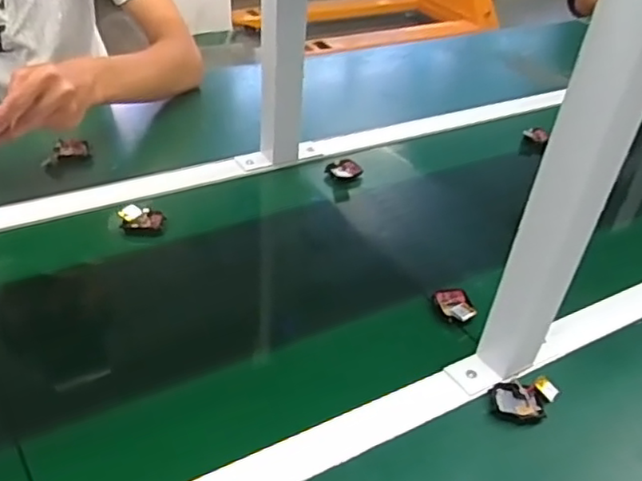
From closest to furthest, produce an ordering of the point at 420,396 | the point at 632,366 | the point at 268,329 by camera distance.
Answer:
the point at 420,396 → the point at 632,366 → the point at 268,329

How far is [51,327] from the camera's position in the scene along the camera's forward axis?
3.416 feet

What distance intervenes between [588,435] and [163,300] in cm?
76.7

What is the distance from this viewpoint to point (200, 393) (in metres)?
0.829

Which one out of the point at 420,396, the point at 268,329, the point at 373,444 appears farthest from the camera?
the point at 268,329

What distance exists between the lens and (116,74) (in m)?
0.815

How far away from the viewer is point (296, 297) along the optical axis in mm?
879

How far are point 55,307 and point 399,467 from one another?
757 mm

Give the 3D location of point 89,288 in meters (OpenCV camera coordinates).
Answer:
(-0.387, 0.086, 1.053)

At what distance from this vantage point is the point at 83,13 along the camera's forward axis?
99.0cm

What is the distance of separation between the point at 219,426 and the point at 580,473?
47.7cm

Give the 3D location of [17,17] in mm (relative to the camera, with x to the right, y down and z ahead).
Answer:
(-420, -298, 928)

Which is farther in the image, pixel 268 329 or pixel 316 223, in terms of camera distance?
pixel 268 329

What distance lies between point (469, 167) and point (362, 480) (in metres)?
0.472

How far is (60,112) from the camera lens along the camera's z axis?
0.724 metres

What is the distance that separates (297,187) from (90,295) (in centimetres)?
45.2

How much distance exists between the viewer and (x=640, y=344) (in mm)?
646

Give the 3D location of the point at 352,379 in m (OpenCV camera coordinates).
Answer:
(0.037, 0.167, 0.724)

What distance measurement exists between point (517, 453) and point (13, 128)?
614mm

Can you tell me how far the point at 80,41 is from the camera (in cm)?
100.2

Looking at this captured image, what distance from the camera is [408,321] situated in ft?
2.203

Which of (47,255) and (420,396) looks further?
(47,255)

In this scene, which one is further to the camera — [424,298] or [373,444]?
[424,298]
